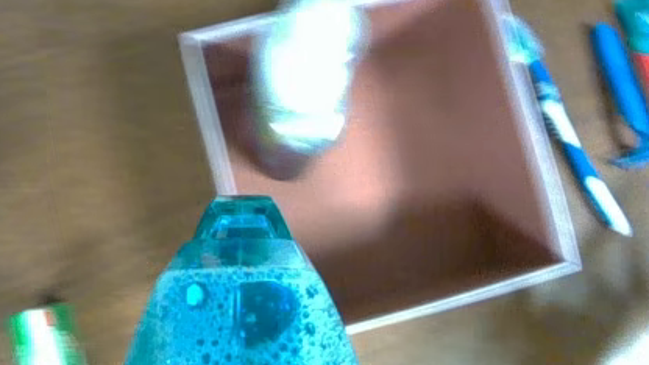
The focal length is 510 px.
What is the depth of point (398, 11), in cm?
33.3
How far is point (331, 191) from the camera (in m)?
0.394
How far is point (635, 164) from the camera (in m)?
0.404
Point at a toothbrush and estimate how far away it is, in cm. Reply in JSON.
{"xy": [601, 197], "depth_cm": 39.5}
